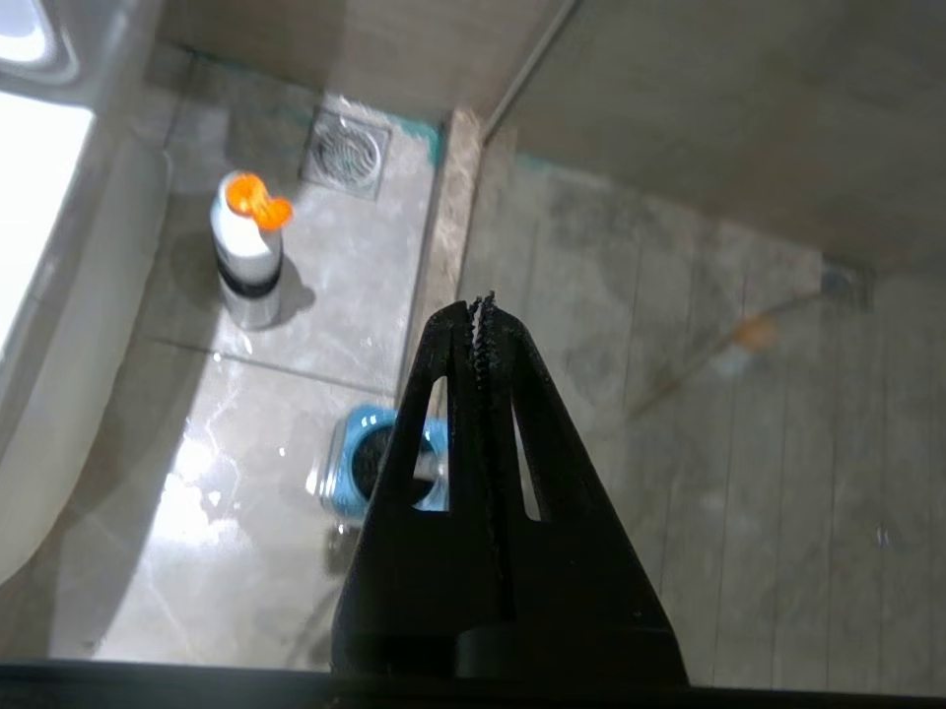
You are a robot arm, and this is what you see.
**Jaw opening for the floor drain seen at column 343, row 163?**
9.7 centimetres

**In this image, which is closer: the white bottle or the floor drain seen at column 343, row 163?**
the white bottle

